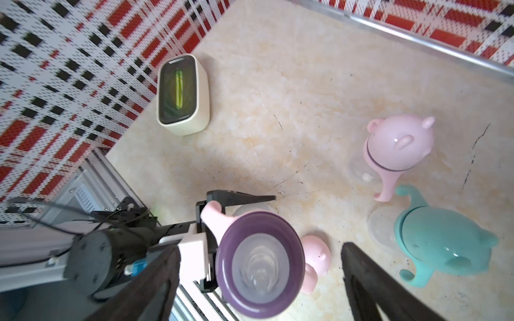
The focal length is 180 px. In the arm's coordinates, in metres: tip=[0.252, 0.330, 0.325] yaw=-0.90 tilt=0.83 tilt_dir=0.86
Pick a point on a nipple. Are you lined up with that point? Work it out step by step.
Nipple: at (260, 264)
Going straight down, the gripper lands at: (267, 253)
Error right in the picture ≈ -0.006 m
Error up in the picture ≈ -0.006 m
Picture right, in the arm's axes = (cos(yaw), sin(yaw)) = (cos(-0.90), sin(-0.90)) = (0.622, -0.783)
Picture up, in the arm's axes = (-sin(yaw), cos(yaw)) = (0.783, 0.622)
Move = error right × picture right + error up × picture up = -0.006 × (0.622, -0.783) + (-0.006) × (0.783, 0.622) = (-0.008, 0.001) m
Target = tip + move = (0.252, 0.330) + (-0.008, 0.001) = (0.244, 0.331) m
Length of the move = √((-0.008)² + 0.001²) = 0.008 m
Lined up (within 0.02 m)? 0.008 < 0.02, so yes
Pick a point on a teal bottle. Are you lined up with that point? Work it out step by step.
Teal bottle: at (442, 244)
Going straight down, the gripper lands at: (267, 253)
Error right in the picture ≈ 0.169 m
Error up in the picture ≈ 0.002 m
Picture right, in the arm's axes = (cos(yaw), sin(yaw)) = (cos(-0.90), sin(-0.90)) = (0.622, -0.783)
Picture up, in the arm's axes = (-sin(yaw), cos(yaw)) = (0.783, 0.622)
Move = error right × picture right + error up × picture up = 0.169 × (0.622, -0.783) + 0.002 × (0.783, 0.622) = (0.107, -0.131) m
Target = tip + move = (0.252, 0.330) + (0.107, -0.131) = (0.359, 0.199) m
Length of the move = √(0.107² + (-0.131)²) = 0.169 m
Lined up (within 0.02 m)? 0.169 ≥ 0.02, so no
